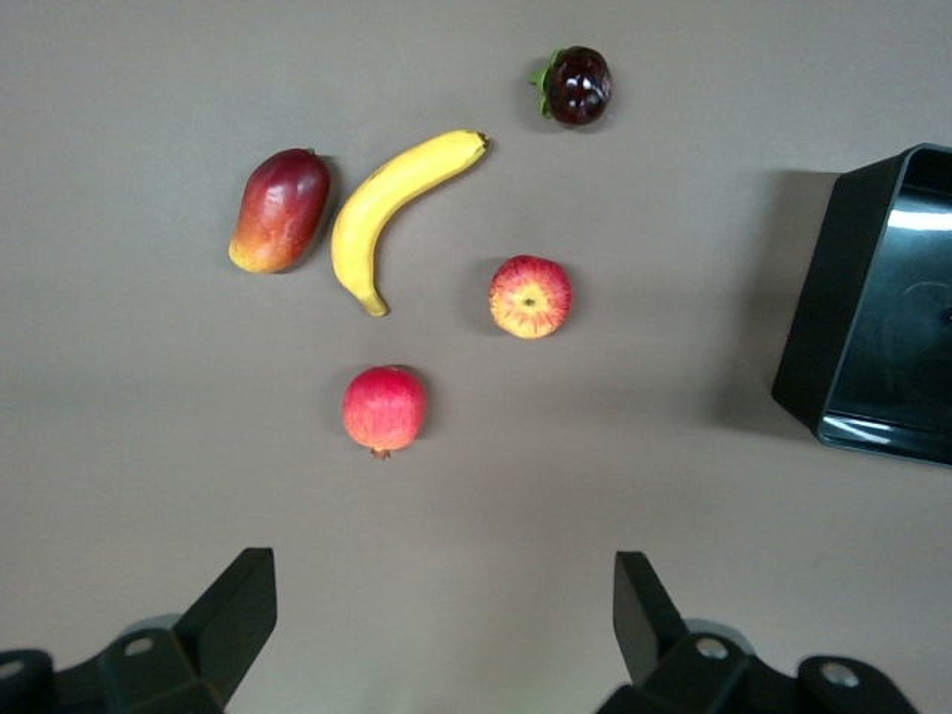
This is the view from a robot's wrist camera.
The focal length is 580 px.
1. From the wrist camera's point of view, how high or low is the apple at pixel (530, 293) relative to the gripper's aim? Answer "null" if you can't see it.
Up: 9.2cm
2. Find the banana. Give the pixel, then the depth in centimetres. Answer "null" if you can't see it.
(388, 210), 51.1cm
